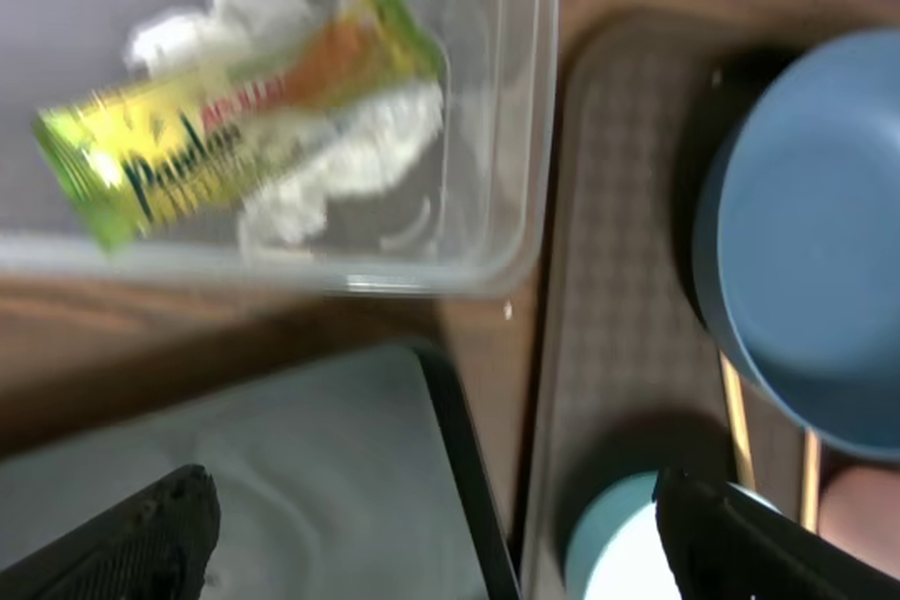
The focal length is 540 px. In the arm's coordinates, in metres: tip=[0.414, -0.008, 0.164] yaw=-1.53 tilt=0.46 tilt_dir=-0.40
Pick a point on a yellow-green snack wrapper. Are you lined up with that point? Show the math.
Yellow-green snack wrapper: at (180, 140)
Spot straight below the gripper: (358, 355)
Gap right in the picture ≈ -0.063 m
Gap up in the picture ≈ 0.082 m
Picture right, in the arm's axes = (cos(yaw), sin(yaw)) = (cos(-1.53), sin(-1.53)) = (0.041, -0.999)
Picture up, in the arm's axes = (-sin(yaw), cos(yaw)) = (0.999, 0.041)
Move = gap right × picture right + gap up × picture up = -0.063 × (0.041, -0.999) + 0.082 × (0.999, 0.041) = (0.079, 0.066) m
New position = tip + move = (0.414, -0.008) + (0.079, 0.066) = (0.493, 0.058) m
Distance to move = √(0.079² + 0.066²) = 0.103 m
Lined up (within 0.02 m)? 0.103 ≥ 0.02, so no
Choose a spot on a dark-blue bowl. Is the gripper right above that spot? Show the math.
Dark-blue bowl: at (827, 235)
Spot straight below the gripper: (358, 355)
Gap right in the picture ≈ 0.264 m
Gap up in the picture ≈ 0.064 m
Picture right, in the arm's axes = (cos(yaw), sin(yaw)) = (cos(-1.53), sin(-1.53)) = (0.041, -0.999)
Picture up, in the arm's axes = (-sin(yaw), cos(yaw)) = (0.999, 0.041)
Move = gap right × picture right + gap up × picture up = 0.264 × (0.041, -0.999) + 0.064 × (0.999, 0.041) = (0.075, -0.261) m
New position = tip + move = (0.414, -0.008) + (0.075, -0.261) = (0.489, -0.269) m
Distance to move = √(0.075² + (-0.261)²) = 0.272 m
Lined up (within 0.02 m)? 0.272 ≥ 0.02, so no
